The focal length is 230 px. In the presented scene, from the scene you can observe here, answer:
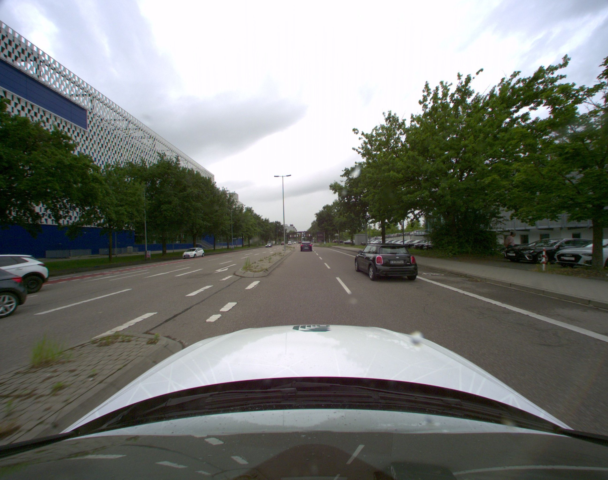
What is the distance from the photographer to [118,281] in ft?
36.7

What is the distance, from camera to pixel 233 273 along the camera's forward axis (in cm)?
1113

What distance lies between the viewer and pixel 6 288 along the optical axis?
5589mm

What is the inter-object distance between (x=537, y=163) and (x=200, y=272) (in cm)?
1574

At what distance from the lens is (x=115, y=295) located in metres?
7.58

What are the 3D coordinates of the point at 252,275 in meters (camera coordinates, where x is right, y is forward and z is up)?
(-2.36, 9.68, -1.55)

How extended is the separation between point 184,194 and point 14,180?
1747 cm

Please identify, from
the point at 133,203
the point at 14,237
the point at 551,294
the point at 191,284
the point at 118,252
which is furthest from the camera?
the point at 118,252

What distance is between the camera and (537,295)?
6.23 meters

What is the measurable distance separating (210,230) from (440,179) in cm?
4654

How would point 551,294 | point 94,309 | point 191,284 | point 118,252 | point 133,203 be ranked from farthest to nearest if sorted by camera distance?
point 118,252, point 133,203, point 191,284, point 551,294, point 94,309

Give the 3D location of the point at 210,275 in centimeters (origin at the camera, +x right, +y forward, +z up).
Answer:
(-483, 1122, -177)

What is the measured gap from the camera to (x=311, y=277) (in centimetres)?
954

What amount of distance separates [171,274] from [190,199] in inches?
1011

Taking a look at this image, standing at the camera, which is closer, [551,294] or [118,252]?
[551,294]

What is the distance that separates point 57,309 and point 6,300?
96 cm

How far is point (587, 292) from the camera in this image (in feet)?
19.2

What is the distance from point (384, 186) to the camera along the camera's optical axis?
667 inches

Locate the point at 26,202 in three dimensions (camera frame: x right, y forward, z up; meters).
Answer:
(-21.25, 17.18, 2.73)

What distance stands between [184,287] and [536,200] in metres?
14.7

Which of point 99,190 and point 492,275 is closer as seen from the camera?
point 492,275

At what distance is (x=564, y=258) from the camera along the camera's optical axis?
10.4 m

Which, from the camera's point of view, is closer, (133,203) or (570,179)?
(570,179)
